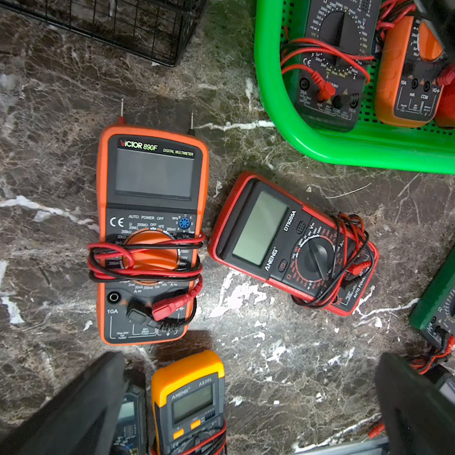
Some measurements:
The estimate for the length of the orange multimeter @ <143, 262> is 166 mm.
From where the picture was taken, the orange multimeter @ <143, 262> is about 206 mm away.
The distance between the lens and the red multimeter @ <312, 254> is 274 mm.
